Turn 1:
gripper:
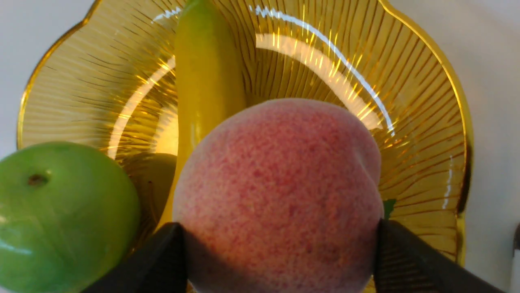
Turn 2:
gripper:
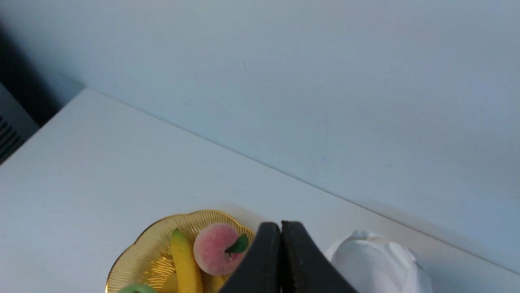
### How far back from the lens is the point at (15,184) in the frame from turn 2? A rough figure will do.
roughly 62 centimetres

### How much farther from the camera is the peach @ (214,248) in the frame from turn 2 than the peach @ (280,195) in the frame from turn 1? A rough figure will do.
40 centimetres

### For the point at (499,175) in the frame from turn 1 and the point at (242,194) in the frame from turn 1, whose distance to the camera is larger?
the point at (499,175) in the frame from turn 1

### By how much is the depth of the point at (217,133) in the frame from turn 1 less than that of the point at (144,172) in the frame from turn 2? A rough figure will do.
53 centimetres

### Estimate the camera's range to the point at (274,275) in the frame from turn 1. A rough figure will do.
roughly 10 centimetres

